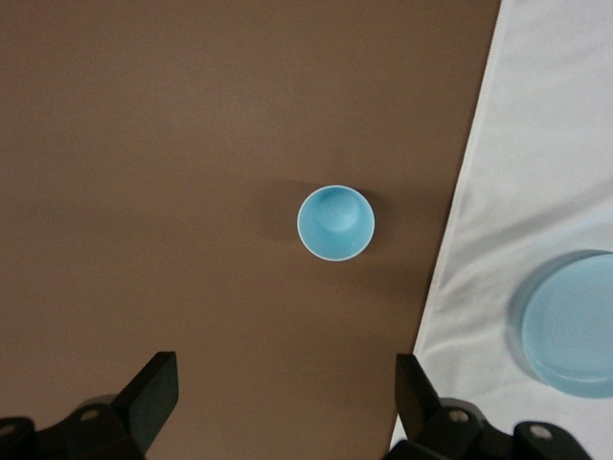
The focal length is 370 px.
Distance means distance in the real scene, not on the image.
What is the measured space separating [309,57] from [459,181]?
0.224 meters

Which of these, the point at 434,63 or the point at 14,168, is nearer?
the point at 434,63

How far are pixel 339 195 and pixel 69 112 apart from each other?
1.131 feet

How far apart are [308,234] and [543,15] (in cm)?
34.2

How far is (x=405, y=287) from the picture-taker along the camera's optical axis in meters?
0.464

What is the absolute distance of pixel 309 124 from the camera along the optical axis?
433 mm

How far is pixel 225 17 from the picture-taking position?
415 millimetres

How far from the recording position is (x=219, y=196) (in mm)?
458

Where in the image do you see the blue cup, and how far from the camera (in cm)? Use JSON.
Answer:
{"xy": [334, 223], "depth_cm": 43.9}

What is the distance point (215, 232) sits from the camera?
1.534 ft

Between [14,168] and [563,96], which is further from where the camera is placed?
[14,168]

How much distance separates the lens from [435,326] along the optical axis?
0.471m

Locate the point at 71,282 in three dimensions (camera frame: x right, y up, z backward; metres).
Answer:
(-0.321, -0.065, -0.496)

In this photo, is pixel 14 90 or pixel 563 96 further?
pixel 14 90

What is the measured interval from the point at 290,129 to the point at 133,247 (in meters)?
0.253

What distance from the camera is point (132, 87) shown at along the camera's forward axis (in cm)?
43.8

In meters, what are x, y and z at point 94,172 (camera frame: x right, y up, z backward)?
(-0.270, 0.078, -0.463)

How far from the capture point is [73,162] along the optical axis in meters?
0.462
